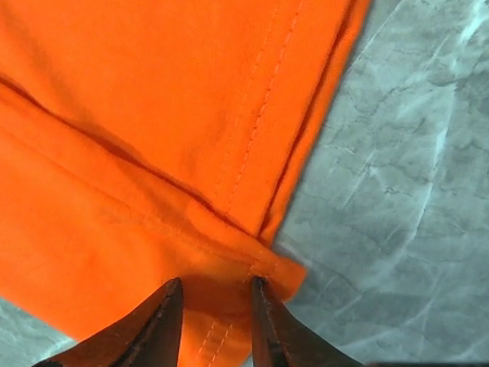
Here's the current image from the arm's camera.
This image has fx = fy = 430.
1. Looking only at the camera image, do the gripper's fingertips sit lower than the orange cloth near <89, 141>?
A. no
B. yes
B
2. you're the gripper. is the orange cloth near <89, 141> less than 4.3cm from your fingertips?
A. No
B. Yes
A
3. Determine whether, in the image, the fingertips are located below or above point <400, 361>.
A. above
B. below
A
